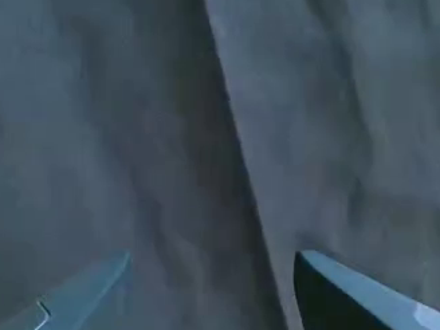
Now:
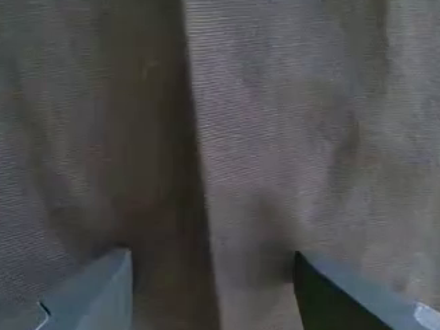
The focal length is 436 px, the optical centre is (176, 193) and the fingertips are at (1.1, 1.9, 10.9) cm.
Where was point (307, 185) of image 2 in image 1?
[332, 219]
